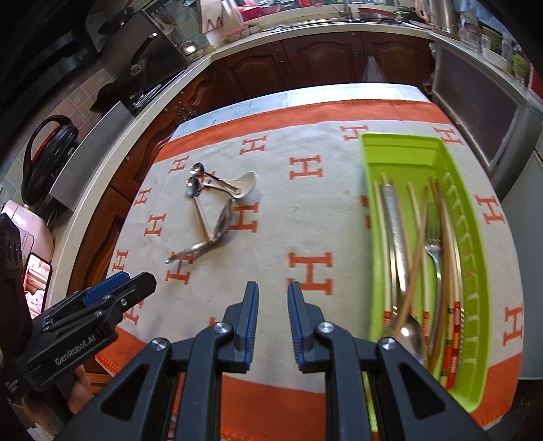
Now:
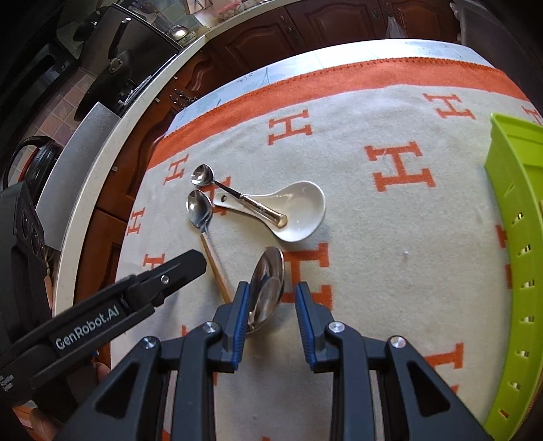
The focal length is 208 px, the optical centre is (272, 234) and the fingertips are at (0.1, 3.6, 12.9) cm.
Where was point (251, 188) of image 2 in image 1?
[225, 176]
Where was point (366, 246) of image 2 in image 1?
[276, 203]
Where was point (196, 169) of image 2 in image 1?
[194, 165]
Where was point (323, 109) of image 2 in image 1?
[275, 136]
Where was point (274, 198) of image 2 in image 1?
[236, 181]
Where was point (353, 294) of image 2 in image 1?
[267, 224]
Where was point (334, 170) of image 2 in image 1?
[269, 169]
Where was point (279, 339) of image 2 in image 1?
[228, 248]
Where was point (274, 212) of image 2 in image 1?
[235, 186]
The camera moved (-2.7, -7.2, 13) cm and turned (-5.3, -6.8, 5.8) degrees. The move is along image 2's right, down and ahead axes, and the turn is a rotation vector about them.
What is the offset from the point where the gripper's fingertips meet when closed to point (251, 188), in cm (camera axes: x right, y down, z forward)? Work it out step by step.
Same point in image 1: (225, 176)
Lens distortion: too large to triangulate
Estimated depth: about 18.1 cm
Right of the camera = (x - centre x) * depth / focal length = (251 - 272) * 18.1 / 208 = -1.8 cm
Down from the camera = (y - centre y) * depth / focal length = (188 - 234) * 18.1 / 208 = -4.0 cm
Offset = (right, down, depth) - fingertips = (-1.8, -4.0, 18.1) - (0.1, 3.6, 12.9) = (-1.9, -7.6, 5.2) cm
Between the fingers? no
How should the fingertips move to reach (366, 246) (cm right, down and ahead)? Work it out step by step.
Same point in image 1: (276, 203)
Lens distortion: too large to triangulate
Estimated depth: about 12.1 cm
Right of the camera: about 5.9 cm
Down from the camera: about 0.7 cm
Offset = (right, down, depth) - fingertips = (5.9, 0.7, 12.1) - (0.1, 3.6, 12.9) = (5.8, -2.9, -0.8) cm
Between the fingers? no
